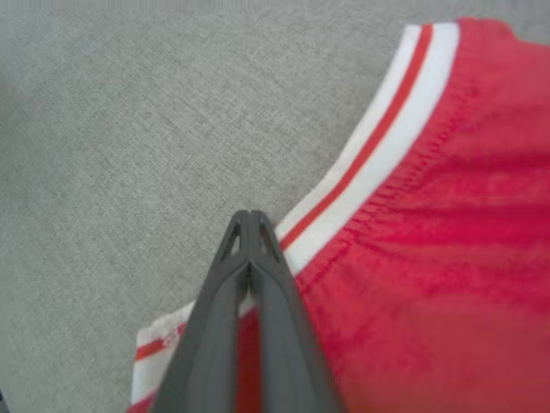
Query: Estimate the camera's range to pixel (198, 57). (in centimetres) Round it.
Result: 14 centimetres.
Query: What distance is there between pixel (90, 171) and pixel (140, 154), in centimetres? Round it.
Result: 3 centimetres.
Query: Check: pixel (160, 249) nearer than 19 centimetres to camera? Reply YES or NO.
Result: YES.
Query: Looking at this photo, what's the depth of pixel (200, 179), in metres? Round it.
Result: 0.12 metres.
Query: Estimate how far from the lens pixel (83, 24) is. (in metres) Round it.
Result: 0.16 metres.
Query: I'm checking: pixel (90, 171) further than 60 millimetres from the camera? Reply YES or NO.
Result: YES.
